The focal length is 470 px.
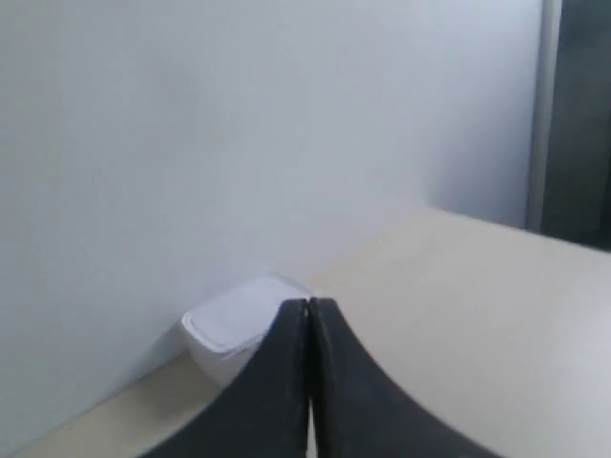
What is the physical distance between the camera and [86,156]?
542 mm

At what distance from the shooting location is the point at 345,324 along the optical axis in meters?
0.10

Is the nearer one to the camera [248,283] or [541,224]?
[248,283]

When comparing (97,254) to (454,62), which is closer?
(97,254)

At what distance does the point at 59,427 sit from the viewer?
0.60m

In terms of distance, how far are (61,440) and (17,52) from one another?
0.46 m

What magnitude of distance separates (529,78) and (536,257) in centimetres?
65.2

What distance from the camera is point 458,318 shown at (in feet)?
2.36

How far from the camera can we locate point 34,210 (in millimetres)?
521

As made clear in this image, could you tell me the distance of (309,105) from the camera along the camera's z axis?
759mm

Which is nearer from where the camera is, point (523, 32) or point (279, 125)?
point (279, 125)

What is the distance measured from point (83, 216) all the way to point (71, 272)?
7.0 centimetres

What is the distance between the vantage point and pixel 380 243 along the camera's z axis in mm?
968

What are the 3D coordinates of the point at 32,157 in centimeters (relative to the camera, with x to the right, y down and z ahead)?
(-28.9, -5.3, 50.6)

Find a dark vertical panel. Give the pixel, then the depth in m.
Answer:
(577,114), 1.684 m

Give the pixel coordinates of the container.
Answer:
(239,321)

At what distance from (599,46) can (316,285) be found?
1.46m

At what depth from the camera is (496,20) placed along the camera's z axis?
3.613ft

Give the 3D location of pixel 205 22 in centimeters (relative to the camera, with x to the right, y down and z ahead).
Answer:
(-12.5, -23.6, 60.1)
